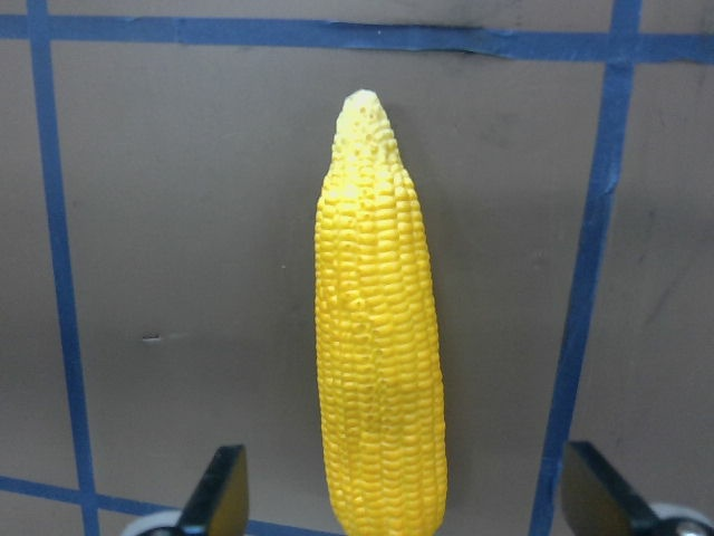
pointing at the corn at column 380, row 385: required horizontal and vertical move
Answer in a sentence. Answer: The horizontal and vertical correction to target the corn is 0.5 cm left and 1.2 cm up.
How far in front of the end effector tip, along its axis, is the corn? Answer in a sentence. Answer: The forward distance from the fingertips along the gripper's pointing direction to the corn is 3.1 cm.
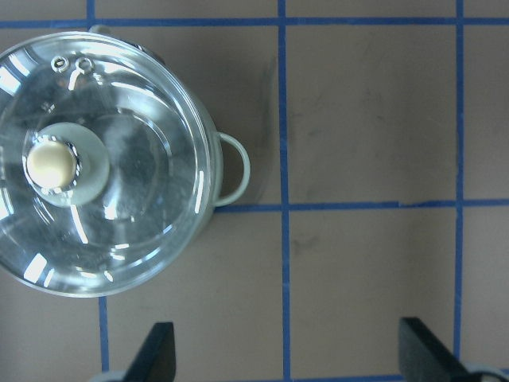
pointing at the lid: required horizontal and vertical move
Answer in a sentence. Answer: The horizontal and vertical correction to target the lid is 14.6 cm left and 7.4 cm up.
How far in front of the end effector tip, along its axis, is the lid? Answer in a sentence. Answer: The forward distance from the fingertips along the gripper's pointing direction to the lid is 17.4 cm.
